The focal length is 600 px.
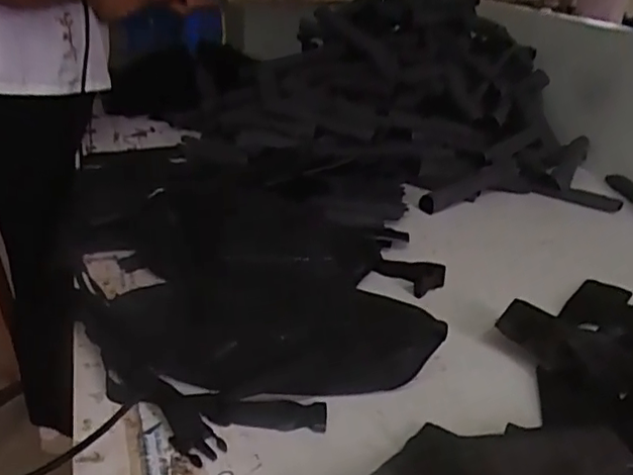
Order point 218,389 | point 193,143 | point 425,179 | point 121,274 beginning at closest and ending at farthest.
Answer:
point 218,389 < point 121,274 < point 425,179 < point 193,143

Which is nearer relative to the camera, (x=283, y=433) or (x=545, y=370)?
(x=283, y=433)

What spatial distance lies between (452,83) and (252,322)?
2.273 ft

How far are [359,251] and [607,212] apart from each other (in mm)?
433

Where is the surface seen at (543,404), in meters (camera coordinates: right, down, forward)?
(0.207, 0.152, 0.545)

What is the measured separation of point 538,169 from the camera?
0.996 meters

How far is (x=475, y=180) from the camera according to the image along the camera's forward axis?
37.27 inches

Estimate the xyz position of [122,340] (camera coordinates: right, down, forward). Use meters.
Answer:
(-0.171, 0.090, 0.530)

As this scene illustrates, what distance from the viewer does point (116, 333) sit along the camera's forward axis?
1.749 ft

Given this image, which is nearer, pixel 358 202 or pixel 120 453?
pixel 120 453

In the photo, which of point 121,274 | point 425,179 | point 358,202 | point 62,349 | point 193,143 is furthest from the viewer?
point 62,349

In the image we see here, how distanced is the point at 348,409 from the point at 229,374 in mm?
106

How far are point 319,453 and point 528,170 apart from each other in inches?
26.95

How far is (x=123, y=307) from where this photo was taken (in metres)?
0.553

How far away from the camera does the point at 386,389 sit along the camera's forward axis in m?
0.526

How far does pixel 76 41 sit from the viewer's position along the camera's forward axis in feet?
3.343

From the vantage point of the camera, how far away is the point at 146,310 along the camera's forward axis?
545mm

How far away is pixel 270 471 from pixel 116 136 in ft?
3.361

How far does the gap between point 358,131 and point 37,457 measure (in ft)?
3.685

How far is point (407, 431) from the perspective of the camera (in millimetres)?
483

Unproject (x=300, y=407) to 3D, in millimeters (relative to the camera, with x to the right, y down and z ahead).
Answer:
(-14, 145, 512)

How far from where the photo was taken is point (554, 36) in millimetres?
1125

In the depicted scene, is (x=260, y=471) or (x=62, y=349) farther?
(x=62, y=349)
